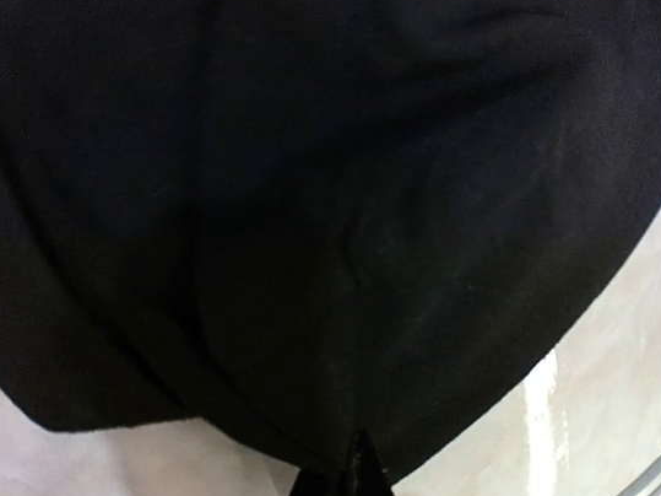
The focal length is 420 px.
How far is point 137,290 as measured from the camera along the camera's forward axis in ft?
0.28

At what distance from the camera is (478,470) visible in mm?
111

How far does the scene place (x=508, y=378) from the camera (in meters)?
0.11

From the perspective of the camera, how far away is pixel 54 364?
8.0 cm

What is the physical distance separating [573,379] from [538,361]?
0.066 feet

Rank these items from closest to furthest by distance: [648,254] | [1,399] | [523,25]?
[1,399] < [523,25] < [648,254]

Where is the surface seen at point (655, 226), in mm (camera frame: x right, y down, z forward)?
(125, -7, 127)

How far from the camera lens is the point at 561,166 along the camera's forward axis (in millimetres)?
111

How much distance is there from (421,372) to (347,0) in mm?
96

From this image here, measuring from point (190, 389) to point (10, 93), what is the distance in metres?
0.08

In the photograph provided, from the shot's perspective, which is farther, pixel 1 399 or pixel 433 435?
pixel 433 435

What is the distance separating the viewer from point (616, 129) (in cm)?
11.9

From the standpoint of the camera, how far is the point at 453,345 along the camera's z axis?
106mm

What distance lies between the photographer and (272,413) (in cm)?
9.4

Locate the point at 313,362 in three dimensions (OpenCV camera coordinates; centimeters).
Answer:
(-0.4, 2.7, 9.5)

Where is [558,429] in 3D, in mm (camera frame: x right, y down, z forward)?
(77, 62, 118)

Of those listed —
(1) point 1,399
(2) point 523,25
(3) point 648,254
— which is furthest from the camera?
(3) point 648,254

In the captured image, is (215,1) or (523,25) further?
(523,25)

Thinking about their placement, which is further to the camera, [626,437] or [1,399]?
[626,437]

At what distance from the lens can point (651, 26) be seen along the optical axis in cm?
12.6

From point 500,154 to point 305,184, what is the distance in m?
0.05

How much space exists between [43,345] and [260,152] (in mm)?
68

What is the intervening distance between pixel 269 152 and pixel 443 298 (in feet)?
0.18
